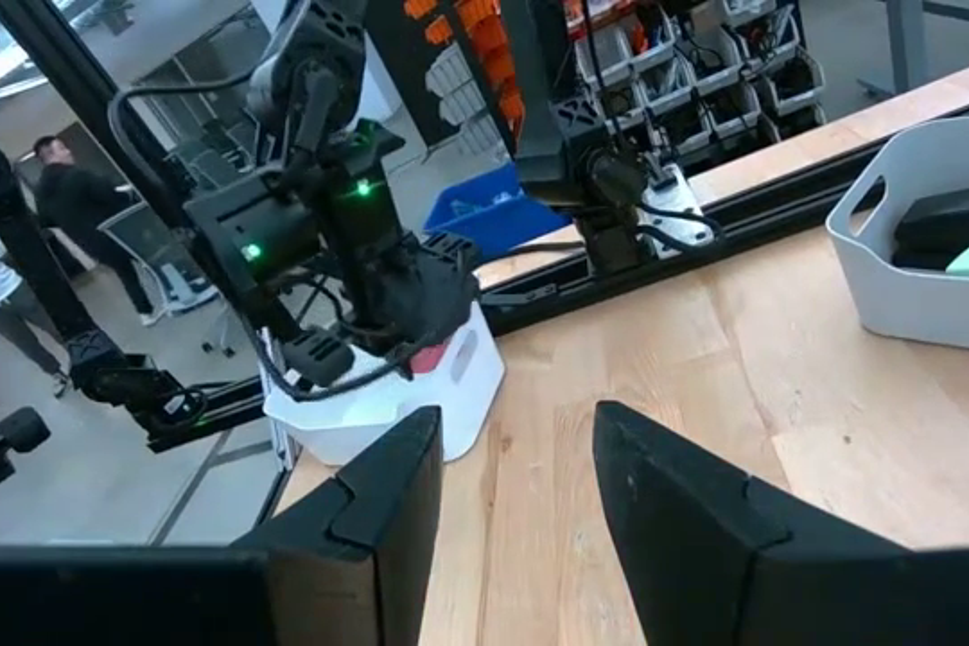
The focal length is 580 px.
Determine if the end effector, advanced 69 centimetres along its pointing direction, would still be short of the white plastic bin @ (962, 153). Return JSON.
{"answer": false}
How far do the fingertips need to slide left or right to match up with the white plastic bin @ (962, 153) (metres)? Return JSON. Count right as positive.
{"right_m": 0.314}
